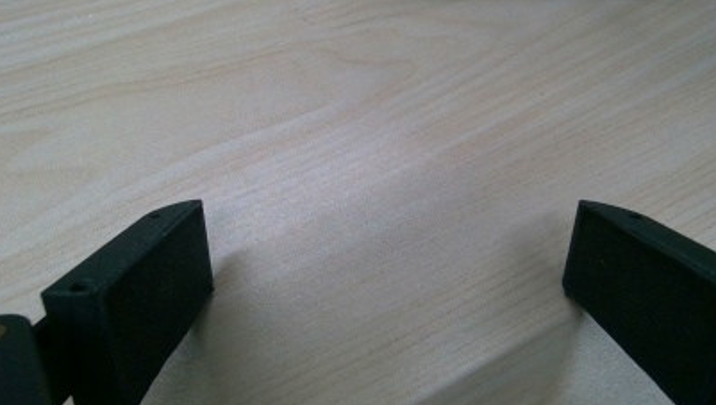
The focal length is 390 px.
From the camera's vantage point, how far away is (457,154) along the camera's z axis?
13.5 cm

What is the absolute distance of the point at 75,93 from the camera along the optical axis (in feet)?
0.458

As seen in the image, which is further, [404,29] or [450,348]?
[404,29]

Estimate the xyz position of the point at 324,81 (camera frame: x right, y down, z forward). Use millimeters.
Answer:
(-13, -46, 147)

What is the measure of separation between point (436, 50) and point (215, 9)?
0.095m

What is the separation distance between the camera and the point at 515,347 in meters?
0.107

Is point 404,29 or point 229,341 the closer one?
point 229,341

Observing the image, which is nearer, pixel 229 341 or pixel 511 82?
pixel 229 341

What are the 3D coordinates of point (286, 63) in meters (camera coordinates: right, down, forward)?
(-0.028, -0.054, 0.150)

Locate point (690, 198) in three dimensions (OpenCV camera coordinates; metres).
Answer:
(0.111, -0.001, 0.130)

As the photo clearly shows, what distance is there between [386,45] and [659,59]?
11.3 cm

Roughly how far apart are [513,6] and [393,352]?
0.155 metres

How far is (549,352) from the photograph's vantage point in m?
0.107

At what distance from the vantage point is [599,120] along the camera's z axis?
14.3 centimetres

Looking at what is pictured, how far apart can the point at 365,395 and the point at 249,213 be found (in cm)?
6.2

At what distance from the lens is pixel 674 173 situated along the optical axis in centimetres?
13.4

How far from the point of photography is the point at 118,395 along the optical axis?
65 millimetres

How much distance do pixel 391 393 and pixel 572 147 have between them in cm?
10.4

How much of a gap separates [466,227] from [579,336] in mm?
42

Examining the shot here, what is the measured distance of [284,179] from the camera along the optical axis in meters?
0.127

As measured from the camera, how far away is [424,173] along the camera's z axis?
13.1 cm
